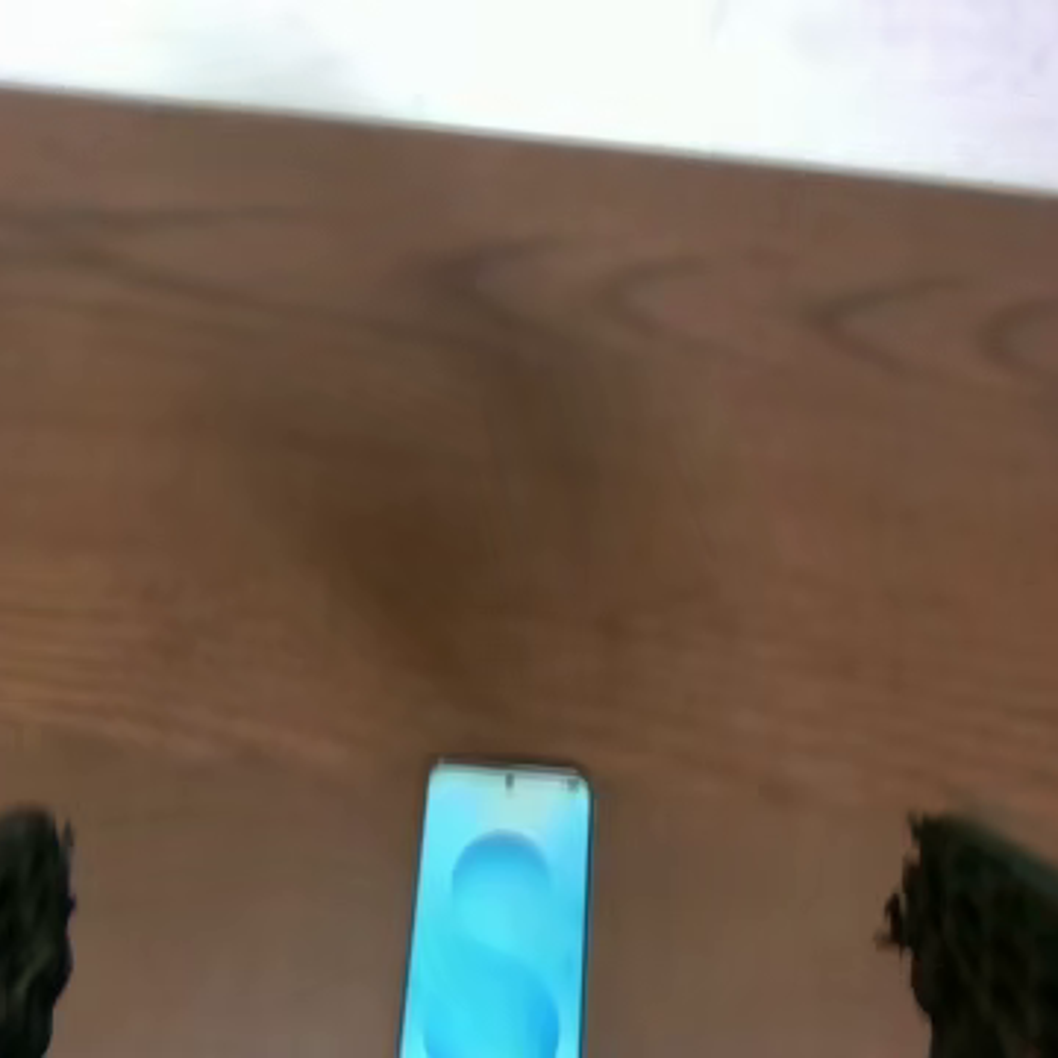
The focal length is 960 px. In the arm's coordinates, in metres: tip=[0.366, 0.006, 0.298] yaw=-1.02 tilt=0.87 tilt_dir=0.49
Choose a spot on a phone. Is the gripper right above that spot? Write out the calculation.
Phone: at (498, 921)
Going straight down, the gripper lands at: (422, 926)
Offset right in the image: about 0.029 m
Offset up in the image: about 0.002 m
Image right, in the arm's axes = (cos(yaw), sin(yaw)) = (cos(-1.02), sin(-1.02)) = (0.523, -0.852)
Image up, in the arm's axes = (-sin(yaw), cos(yaw)) = (0.852, 0.523)
Move = offset right * image right + offset up * image up = 0.029 * (0.523, -0.852) + 0.002 * (0.852, 0.523) = (0.017, -0.024) m
Goal = tip + move = (0.366, 0.006) + (0.017, -0.024) = (0.383, -0.018) m
Length of the move = sqrt(0.017^2 + (-0.024)^2) = 0.029 m
Lined up (within 0.02 m)? 0.029 >= 0.02, so no
